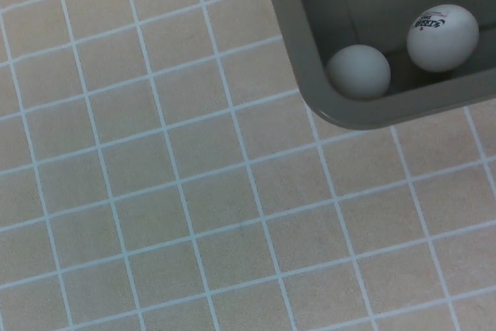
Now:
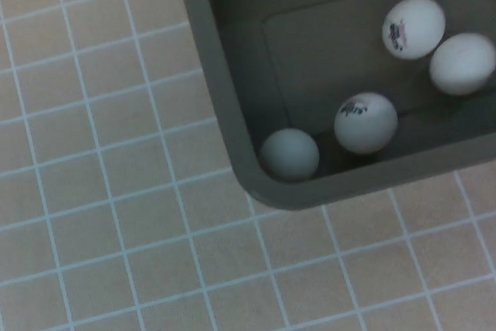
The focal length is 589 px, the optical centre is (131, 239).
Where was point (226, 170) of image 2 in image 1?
[288, 93]
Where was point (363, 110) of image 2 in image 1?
[440, 22]
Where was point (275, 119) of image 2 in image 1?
[343, 36]
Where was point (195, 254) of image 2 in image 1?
[253, 183]
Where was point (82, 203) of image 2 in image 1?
[135, 131]
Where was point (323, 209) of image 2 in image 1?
[393, 133]
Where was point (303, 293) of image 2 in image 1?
[369, 221]
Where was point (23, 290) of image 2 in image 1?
[78, 221]
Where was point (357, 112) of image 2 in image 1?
[433, 25]
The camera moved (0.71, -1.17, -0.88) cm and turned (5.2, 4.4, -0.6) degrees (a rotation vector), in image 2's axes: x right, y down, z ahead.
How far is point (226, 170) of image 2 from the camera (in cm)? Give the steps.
Match in image 1: (288, 93)
Lens distortion: small
Corrected for the turn = (288, 93) rotated by (-5.2, -4.4, 0.6) degrees = (239, 152)
Parallax in y = 152 - 170 = -18 px
Pixels from centre = 152 - 239 = -87 px
Depth = (focal length * move down - pixels from centre * move ahead) / parallax = (589 * (-1.17) - (-87) * (-0.88)) / (-18) = (-689.13 - 76.56) / (-18) = -765.69 / (-18) = 42.5 cm
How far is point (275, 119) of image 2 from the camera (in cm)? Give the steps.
Match in image 1: (343, 36)
Lens distortion: small
Corrected for the turn = (343, 36) rotated by (-5.2, -4.4, 0.6) degrees = (290, 100)
Parallax in y = 100 - 119 = -19 px
Pixels from centre = 100 - 239 = -139 px
Depth = (focal length * move down - pixels from centre * move ahead) / parallax = (589 * (-1.17) - (-139) * (-0.88)) / (-19) = (-689.13 - 122.32) / (-19) = -811.45 / (-19) = 42.7 cm
